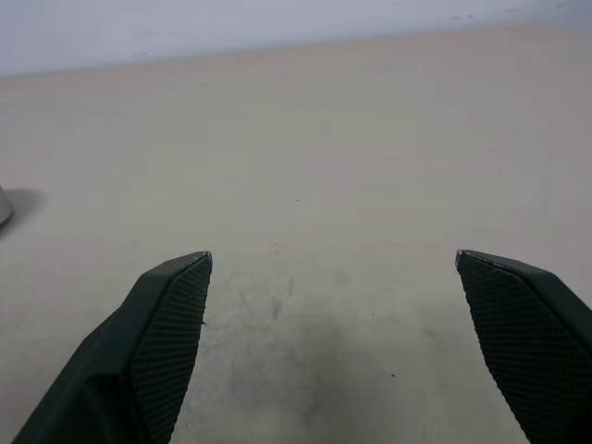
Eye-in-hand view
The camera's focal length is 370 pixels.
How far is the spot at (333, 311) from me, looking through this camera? 147 millimeters
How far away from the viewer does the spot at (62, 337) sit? 151 millimeters
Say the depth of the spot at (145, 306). 69 millimeters
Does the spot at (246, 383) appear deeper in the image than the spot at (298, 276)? no
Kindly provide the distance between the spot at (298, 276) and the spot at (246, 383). 54 millimeters
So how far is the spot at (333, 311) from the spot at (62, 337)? 114 millimeters
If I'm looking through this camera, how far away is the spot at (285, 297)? 156 millimeters
